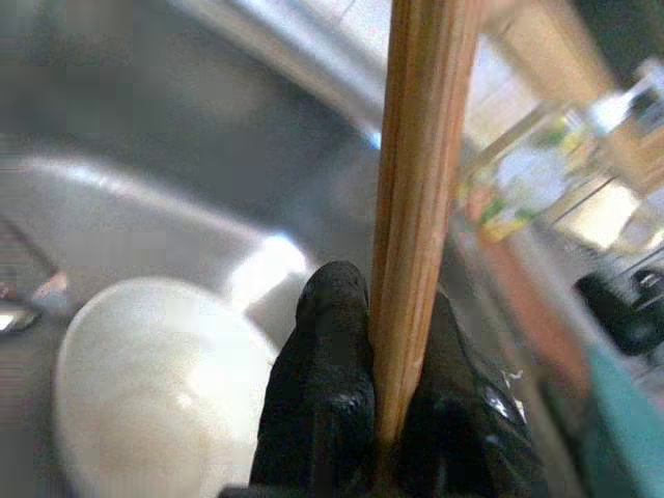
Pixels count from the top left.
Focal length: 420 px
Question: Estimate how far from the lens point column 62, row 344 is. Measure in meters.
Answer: 0.207

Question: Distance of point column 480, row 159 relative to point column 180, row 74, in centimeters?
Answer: 27.2

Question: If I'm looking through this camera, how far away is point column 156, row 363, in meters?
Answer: 0.260

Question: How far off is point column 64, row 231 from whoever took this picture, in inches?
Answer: 10.5

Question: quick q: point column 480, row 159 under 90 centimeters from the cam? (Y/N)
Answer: Y.

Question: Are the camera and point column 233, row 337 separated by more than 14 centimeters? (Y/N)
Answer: Y.

